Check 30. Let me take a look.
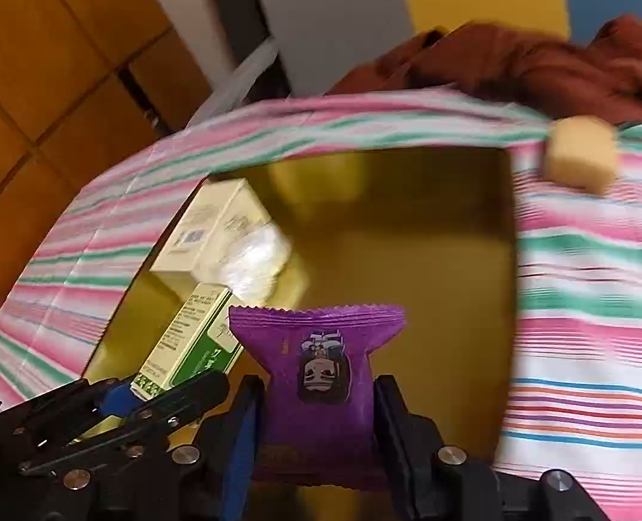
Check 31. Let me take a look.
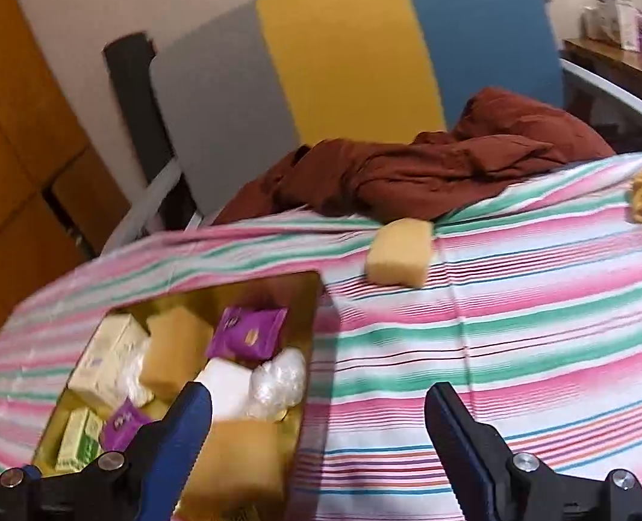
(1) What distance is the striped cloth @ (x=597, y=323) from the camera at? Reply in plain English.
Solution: 9.2 in or so.
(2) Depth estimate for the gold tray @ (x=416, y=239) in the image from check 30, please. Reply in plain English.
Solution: Looks like 10.3 in.
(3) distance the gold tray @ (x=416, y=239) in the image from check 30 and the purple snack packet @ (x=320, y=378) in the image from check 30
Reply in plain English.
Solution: My estimate is 7.2 in.
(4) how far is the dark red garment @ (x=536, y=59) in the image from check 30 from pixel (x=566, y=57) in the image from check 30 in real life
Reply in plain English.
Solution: Around 1.3 in, point to point.
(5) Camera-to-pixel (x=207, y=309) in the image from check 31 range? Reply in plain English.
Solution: It's roughly 14.1 in from the lens.
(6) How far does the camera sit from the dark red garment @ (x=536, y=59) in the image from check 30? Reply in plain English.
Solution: Approximately 10.7 in.
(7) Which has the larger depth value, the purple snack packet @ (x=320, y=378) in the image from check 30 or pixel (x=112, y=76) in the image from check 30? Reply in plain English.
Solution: Looks like pixel (x=112, y=76) in the image from check 30.
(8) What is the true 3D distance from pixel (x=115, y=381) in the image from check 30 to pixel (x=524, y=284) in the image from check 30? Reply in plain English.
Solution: 9.7 in
